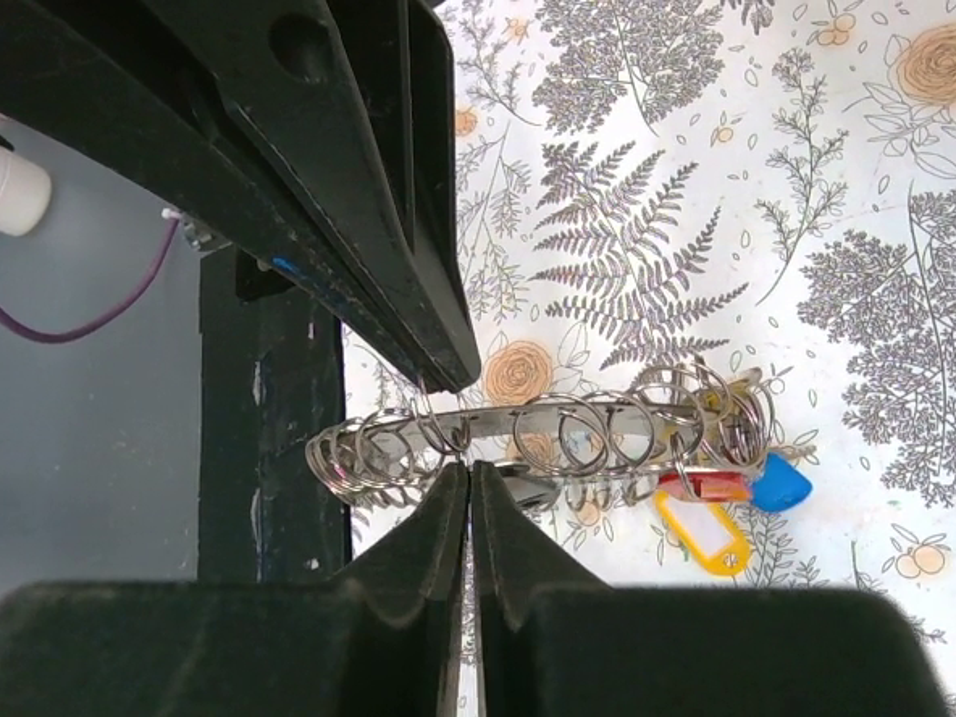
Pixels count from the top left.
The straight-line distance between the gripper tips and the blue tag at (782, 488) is 16cm.
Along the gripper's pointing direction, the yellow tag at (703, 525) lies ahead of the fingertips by 5cm.
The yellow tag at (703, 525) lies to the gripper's right.
